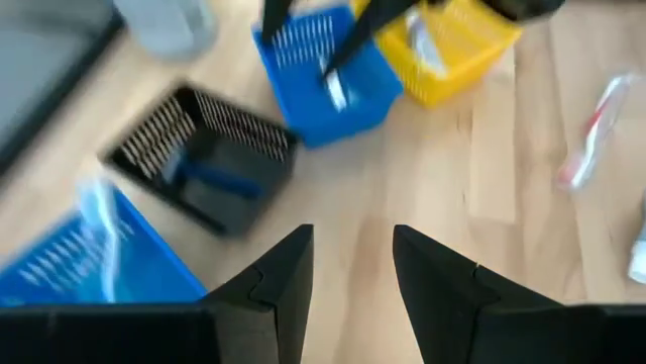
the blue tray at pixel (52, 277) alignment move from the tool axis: Left 23.6 cm; down 10.8 cm.
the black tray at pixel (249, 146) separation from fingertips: 26.2 cm.
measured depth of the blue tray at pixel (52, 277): 26.8 cm.
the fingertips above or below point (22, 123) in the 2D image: Below.
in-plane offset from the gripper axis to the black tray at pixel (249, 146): Left 9.2 cm; down 2.4 cm.
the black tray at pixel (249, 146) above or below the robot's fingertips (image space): Above.
